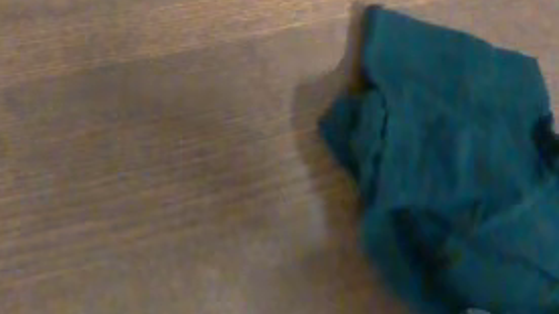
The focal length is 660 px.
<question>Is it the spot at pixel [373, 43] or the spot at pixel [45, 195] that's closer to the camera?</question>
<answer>The spot at pixel [45, 195]</answer>
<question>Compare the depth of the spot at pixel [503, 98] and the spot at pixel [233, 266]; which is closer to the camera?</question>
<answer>The spot at pixel [233, 266]</answer>
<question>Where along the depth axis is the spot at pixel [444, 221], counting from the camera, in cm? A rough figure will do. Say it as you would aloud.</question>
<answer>Forty-one centimetres</answer>
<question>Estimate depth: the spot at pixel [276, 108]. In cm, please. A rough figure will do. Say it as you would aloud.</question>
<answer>Forty centimetres</answer>
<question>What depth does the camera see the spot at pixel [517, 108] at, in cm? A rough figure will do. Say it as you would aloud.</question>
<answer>Forty-six centimetres</answer>
